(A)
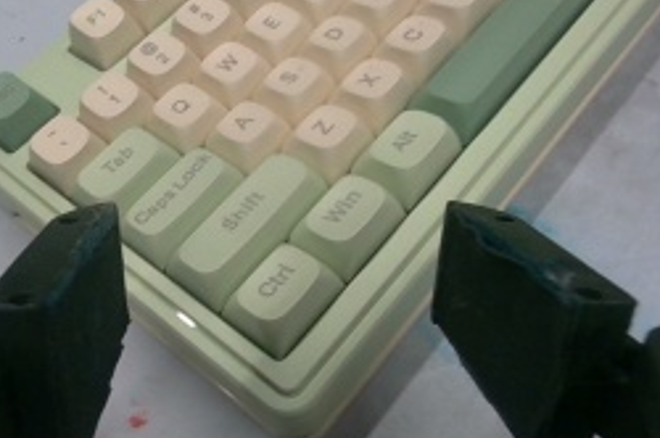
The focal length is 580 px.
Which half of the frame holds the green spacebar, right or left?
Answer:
Right.
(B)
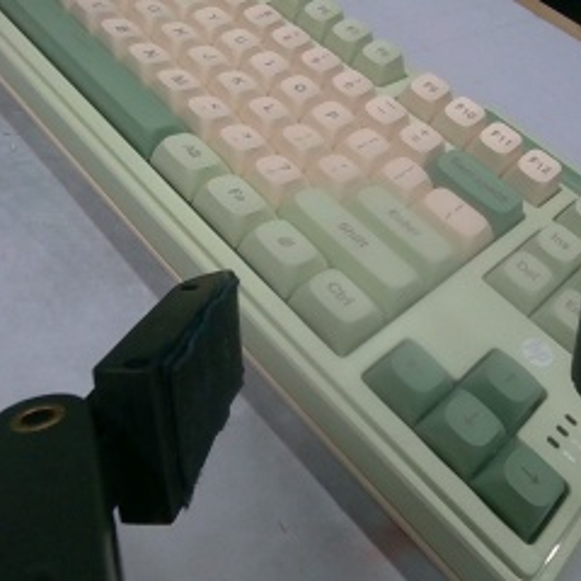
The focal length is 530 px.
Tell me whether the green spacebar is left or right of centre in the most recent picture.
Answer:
Left.
